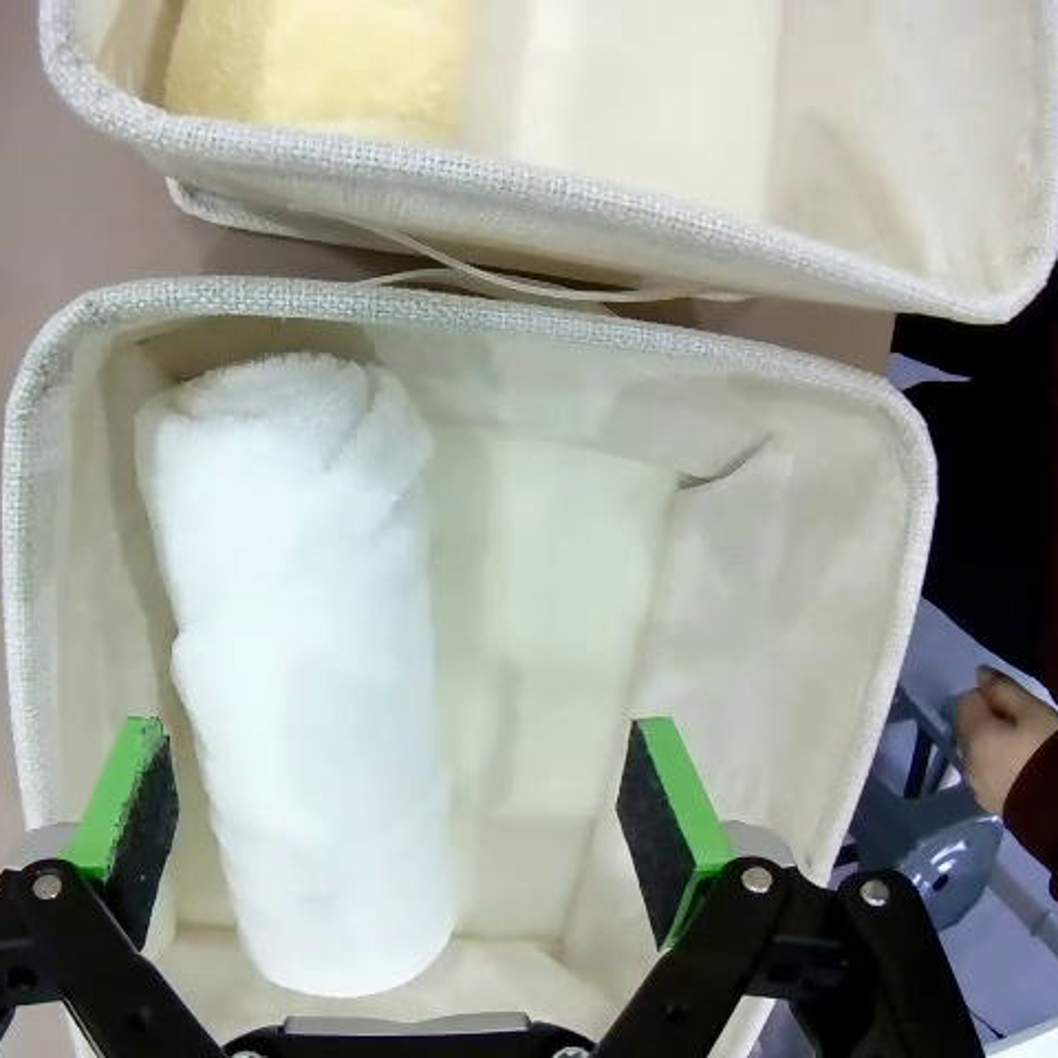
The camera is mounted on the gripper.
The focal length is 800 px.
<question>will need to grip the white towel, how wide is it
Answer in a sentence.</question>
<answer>The estimated width of the white towel is 0.074m.</answer>
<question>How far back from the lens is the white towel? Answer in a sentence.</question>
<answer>The camera depth at the white towel is 0.211m.</answer>
